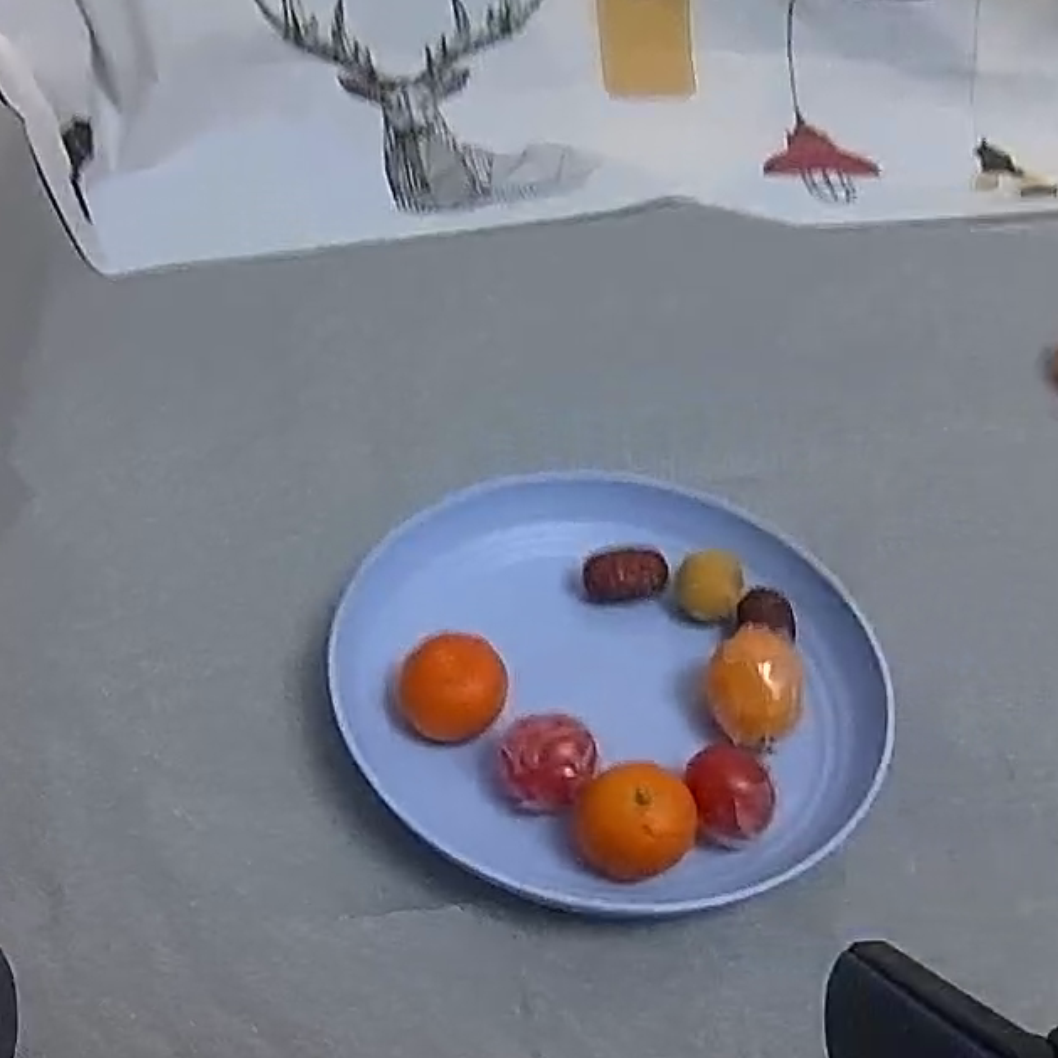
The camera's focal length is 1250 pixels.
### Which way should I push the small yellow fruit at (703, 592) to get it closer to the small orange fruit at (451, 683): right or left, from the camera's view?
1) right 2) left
2

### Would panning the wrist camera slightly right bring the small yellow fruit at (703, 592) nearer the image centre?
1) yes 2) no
1

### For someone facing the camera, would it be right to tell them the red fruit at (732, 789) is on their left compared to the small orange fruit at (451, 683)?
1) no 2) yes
2

